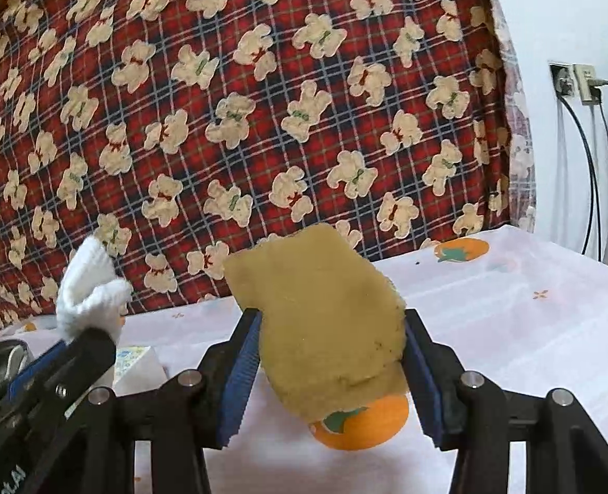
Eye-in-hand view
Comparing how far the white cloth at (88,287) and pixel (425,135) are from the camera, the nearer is the white cloth at (88,287).
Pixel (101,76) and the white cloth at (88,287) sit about 0.427 m from each other.
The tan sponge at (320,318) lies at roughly 0.114 m from the camera.
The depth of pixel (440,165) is 0.468 m.
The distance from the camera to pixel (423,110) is 0.442 m.
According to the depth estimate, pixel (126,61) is 0.362 m from the camera.
